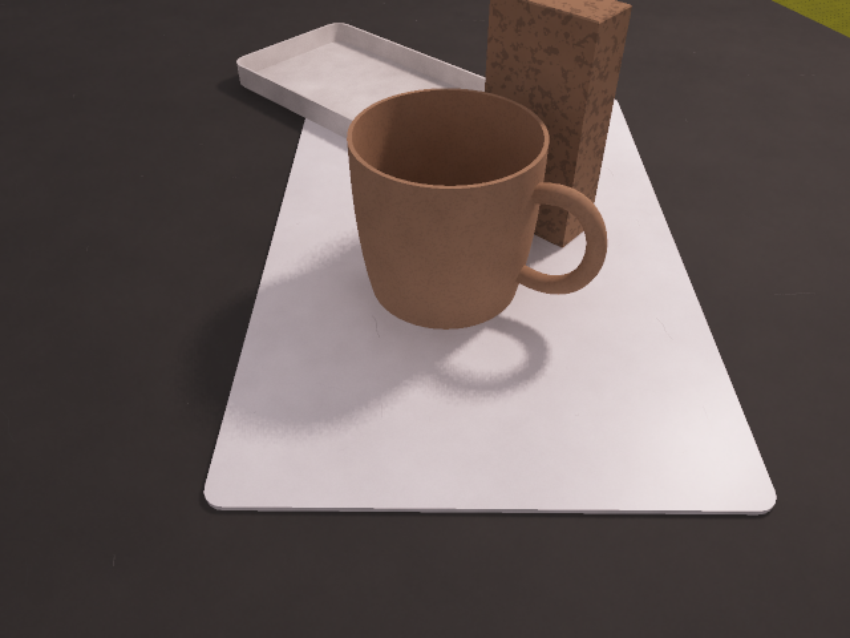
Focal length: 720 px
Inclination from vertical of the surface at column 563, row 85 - 0 degrees
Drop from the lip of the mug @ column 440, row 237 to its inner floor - 88 millimetres
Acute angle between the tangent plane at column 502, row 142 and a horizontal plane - 89 degrees
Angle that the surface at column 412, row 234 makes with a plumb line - 2 degrees
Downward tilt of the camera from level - 43 degrees
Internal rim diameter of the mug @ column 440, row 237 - 92 millimetres
